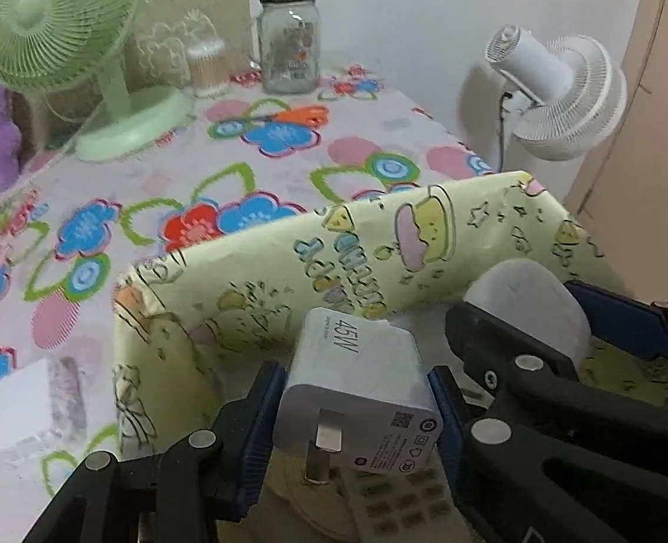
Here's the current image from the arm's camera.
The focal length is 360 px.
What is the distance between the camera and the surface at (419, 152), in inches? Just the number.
13.6

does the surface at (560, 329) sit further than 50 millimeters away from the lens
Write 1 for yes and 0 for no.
1

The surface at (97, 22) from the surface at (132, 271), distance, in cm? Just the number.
29.2

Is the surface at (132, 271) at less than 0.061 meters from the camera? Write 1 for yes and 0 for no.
0

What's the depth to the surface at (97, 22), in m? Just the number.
0.224

